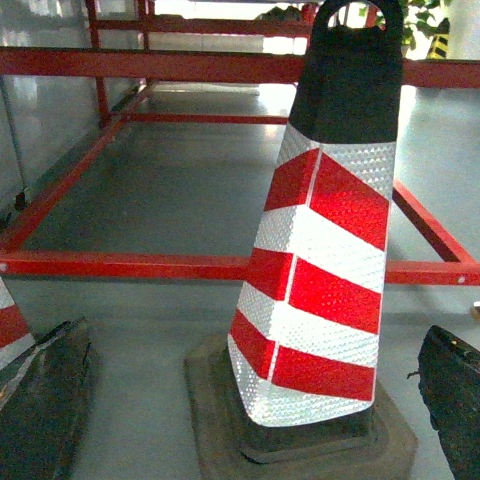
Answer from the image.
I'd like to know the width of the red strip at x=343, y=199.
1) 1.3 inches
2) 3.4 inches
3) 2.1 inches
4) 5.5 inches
3
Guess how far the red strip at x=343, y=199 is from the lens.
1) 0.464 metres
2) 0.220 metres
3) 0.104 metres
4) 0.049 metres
1
